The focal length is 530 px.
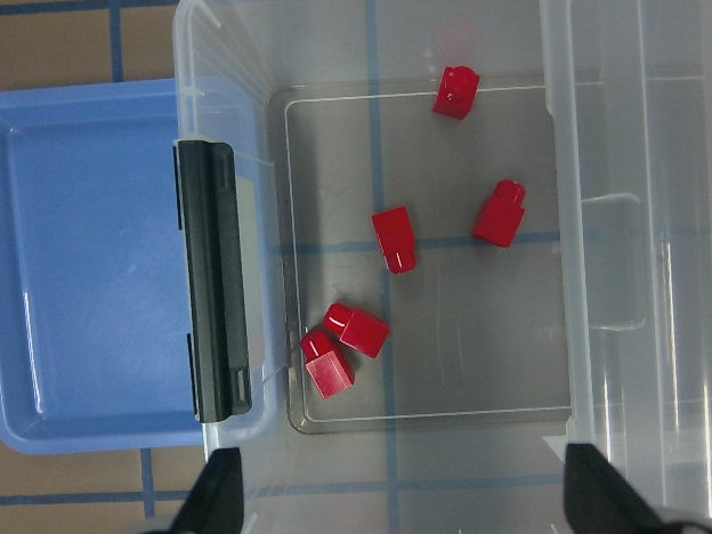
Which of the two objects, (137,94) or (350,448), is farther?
(350,448)

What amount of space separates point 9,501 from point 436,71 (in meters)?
0.581

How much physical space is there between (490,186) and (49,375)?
45.6 centimetres

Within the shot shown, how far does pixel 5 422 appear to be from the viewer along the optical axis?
1.600 ft

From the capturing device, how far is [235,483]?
13.9cm

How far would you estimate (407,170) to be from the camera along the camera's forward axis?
49.3 cm

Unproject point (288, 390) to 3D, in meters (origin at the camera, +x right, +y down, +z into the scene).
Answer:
(-0.064, 0.118, 0.503)

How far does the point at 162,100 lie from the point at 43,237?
175mm

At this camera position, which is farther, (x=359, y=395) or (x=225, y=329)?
(x=359, y=395)

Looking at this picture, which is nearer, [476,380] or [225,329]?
[225,329]

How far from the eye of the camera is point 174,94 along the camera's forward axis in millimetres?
465

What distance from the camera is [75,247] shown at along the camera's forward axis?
1.647 feet

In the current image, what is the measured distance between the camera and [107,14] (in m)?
0.492

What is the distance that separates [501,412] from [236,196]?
31.9 cm

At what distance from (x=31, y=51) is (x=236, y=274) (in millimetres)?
345

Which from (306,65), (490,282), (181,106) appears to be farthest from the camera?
(490,282)

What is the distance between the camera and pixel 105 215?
0.500 m

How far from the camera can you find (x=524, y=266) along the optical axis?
1.622 feet

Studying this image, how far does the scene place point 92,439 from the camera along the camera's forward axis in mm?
492

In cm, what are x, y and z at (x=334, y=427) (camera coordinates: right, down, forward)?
(-2.0, 15.3, 50.6)

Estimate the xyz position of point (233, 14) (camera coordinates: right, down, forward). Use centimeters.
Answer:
(-8.2, -16.9, 35.3)

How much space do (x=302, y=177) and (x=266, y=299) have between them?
122 mm

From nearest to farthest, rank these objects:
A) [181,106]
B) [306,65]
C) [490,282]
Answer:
[181,106] < [306,65] < [490,282]
